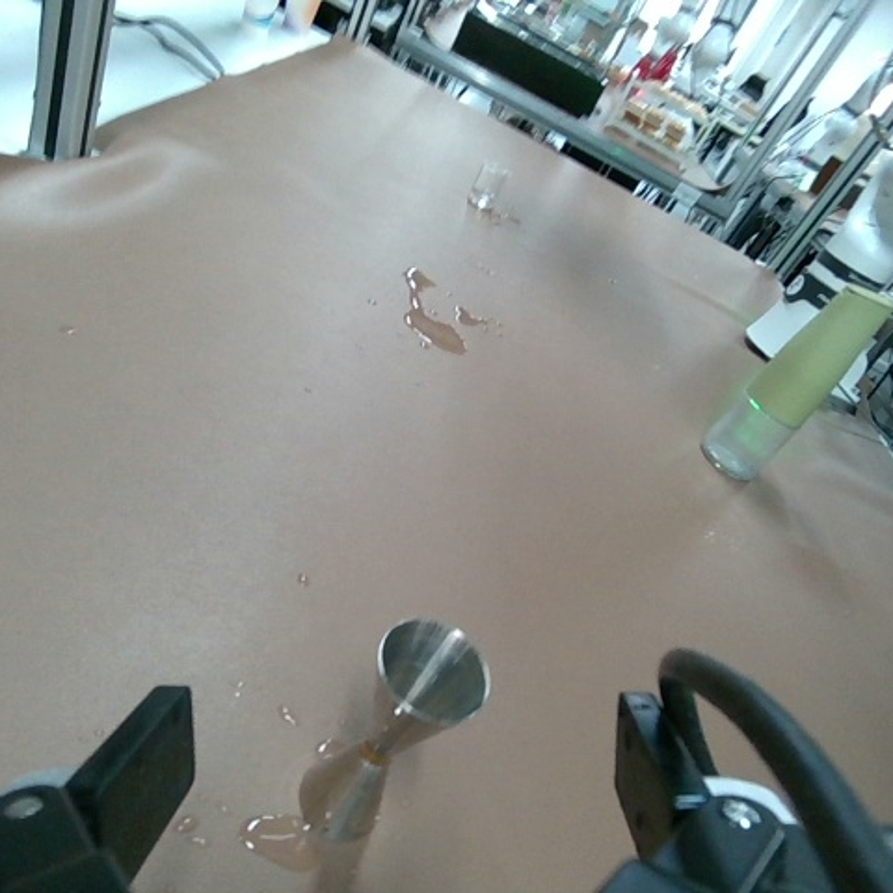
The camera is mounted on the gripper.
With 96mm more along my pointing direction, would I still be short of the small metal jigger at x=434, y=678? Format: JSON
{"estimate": true}

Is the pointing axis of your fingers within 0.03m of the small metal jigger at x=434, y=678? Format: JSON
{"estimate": false}

